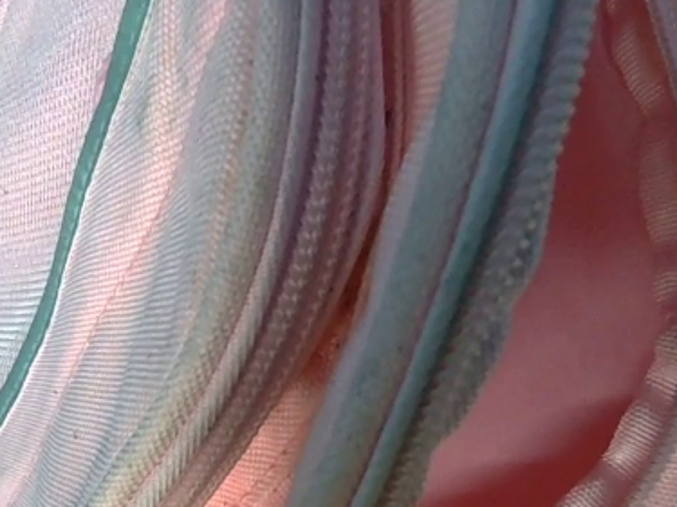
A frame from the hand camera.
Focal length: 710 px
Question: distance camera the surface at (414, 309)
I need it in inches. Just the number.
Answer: 2.8

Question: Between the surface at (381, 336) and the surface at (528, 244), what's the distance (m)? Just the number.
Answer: 0.017

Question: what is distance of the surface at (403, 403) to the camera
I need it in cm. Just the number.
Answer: 7.2

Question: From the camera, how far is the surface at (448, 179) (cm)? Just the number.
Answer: 7.2

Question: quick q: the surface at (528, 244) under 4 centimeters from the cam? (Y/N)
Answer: N

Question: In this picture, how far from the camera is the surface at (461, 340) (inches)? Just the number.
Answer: 2.8

